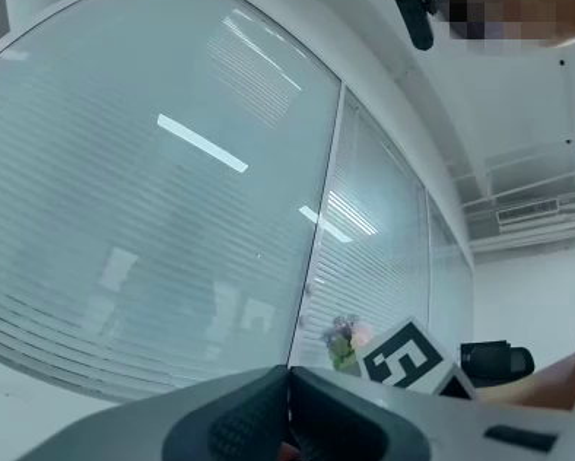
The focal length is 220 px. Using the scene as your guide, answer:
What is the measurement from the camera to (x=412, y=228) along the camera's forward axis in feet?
4.417

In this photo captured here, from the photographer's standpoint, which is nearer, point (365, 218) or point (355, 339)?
point (355, 339)

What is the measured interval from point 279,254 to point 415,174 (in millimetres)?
1596

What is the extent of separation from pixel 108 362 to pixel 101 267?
0.634 ft

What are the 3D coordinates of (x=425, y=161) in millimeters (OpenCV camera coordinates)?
(1419, -751, 2053)

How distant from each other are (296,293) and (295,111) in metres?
0.710

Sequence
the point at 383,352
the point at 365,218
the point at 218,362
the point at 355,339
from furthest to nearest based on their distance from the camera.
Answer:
the point at 365,218, the point at 355,339, the point at 218,362, the point at 383,352

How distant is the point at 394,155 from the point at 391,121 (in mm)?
420

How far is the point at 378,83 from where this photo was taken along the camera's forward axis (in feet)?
5.724

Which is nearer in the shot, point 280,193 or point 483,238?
point 280,193

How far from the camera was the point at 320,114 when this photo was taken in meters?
0.957

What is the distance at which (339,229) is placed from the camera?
2.732 feet

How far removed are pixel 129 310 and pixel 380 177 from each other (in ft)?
4.162

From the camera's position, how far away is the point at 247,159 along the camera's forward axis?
0.651 metres

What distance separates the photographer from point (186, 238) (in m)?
0.489

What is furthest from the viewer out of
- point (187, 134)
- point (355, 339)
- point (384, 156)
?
point (384, 156)

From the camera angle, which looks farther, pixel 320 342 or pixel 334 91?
pixel 334 91

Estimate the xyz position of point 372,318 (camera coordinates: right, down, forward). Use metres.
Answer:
(0.364, 0.369, 0.848)

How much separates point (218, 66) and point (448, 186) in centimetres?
312.2

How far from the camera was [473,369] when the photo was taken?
34.79 inches

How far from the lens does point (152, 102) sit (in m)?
0.509

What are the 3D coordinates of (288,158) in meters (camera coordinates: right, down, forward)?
(0.002, -0.252, 0.757)

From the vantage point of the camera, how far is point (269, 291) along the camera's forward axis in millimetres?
584
